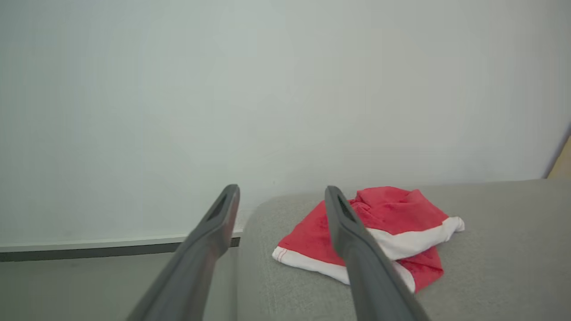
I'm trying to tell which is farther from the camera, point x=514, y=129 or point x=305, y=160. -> Point x=514, y=129, I'd say.
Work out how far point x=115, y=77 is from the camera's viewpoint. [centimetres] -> Maybe 49.8cm.
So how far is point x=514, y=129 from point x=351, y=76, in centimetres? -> Somewhere around 73.4cm.
